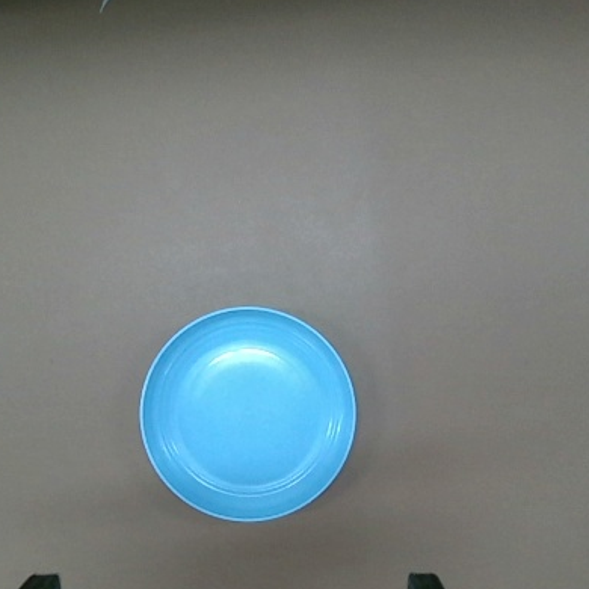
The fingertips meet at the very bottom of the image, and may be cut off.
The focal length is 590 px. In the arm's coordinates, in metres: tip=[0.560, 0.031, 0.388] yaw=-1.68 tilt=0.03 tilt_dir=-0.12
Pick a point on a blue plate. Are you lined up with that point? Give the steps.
Blue plate: at (246, 396)
Where the gripper would land: (263, 405)
Offset right in the picture ≈ -0.015 m
Offset up in the picture ≈ 0.008 m
Picture right, in the arm's axes = (cos(yaw), sin(yaw)) = (cos(-1.68), sin(-1.68)) = (-0.109, -0.994)
Picture up, in the arm's axes = (-sin(yaw), cos(yaw)) = (0.994, -0.109)
Move = offset right × picture right + offset up × picture up = -0.015 × (-0.109, -0.994) + 0.008 × (0.994, -0.109) = (0.010, 0.014) m
Target = tip + move = (0.560, 0.031) + (0.010, 0.014) = (0.570, 0.045) m
Length of the move = √(0.010² + 0.014²) = 0.017 m
Lined up (within 0.02 m)? 0.017 < 0.02, so yes
